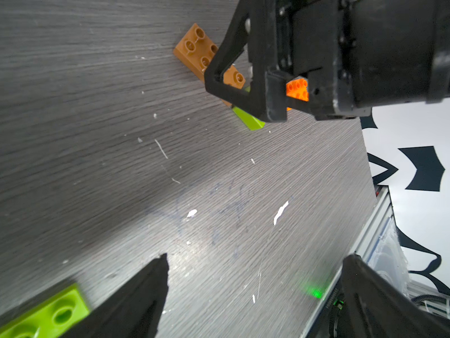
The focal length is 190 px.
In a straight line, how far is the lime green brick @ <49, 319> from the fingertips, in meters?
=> 0.11 m
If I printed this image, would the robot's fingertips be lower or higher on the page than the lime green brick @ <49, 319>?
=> higher
